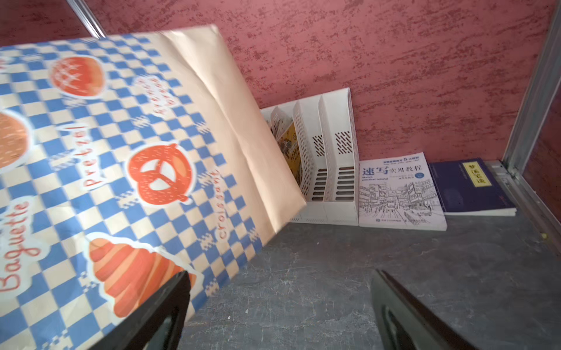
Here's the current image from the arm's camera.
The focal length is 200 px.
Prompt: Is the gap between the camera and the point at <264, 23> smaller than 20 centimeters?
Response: No.

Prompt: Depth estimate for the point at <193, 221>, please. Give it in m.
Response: About 0.183 meters.

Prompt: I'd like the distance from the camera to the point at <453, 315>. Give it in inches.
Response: About 13.9 inches.

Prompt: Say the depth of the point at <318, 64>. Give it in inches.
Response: About 22.2 inches.

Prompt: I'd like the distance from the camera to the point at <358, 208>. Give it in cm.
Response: About 54.8 centimeters.

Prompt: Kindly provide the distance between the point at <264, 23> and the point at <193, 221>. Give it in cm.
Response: About 55.3 centimeters.

